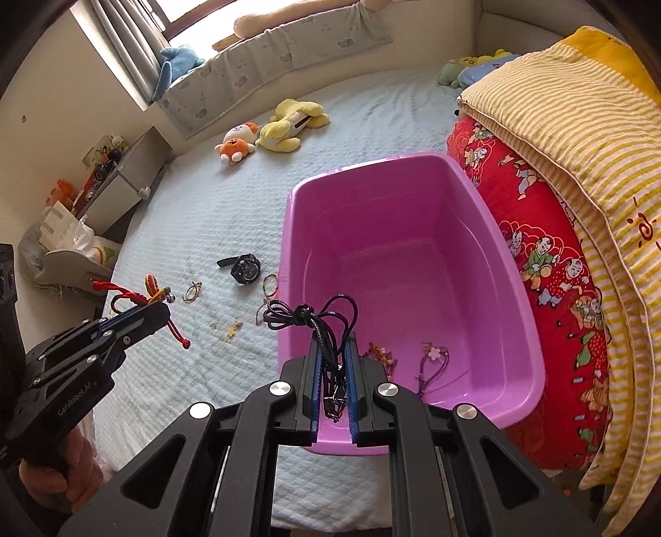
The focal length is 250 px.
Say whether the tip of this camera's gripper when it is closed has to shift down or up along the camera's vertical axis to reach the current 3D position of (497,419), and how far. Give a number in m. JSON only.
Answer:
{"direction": "down", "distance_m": 0.079}

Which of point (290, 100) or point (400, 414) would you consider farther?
point (290, 100)

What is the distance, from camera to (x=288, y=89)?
93.4 cm

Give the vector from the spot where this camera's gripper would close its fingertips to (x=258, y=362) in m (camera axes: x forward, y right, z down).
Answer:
(0.314, -0.138, 0.113)

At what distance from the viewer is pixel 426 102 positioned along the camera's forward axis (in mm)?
682

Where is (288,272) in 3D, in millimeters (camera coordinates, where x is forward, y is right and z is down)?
(285, -49, -12)

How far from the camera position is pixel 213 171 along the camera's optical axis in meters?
0.85

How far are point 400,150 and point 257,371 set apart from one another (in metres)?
0.62

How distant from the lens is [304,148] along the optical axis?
28.32 inches

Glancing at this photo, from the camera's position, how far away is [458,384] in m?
0.33

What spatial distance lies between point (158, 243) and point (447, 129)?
102.0cm

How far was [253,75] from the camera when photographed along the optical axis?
83.6cm

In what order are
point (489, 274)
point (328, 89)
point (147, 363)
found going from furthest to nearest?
point (328, 89), point (147, 363), point (489, 274)

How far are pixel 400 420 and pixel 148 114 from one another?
1547mm

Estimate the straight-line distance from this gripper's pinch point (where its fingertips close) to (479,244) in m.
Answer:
0.24

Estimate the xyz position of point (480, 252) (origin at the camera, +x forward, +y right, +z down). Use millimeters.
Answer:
(274, 183, -37)

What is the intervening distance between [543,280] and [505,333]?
73 millimetres

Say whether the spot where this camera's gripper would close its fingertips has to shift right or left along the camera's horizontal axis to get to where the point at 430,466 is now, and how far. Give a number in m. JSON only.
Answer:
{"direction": "right", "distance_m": 0.022}

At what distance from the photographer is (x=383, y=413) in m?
0.07

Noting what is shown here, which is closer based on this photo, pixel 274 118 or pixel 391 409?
pixel 391 409

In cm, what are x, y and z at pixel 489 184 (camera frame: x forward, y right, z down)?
(29.5, 22.6, -14.1)

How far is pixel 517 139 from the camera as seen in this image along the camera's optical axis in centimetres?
22.5

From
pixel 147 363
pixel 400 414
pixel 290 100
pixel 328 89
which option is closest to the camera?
pixel 400 414

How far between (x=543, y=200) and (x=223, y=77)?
50.46 inches

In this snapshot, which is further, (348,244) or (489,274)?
(348,244)

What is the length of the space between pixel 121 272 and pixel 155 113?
0.84 metres

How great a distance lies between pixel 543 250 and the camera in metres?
0.20
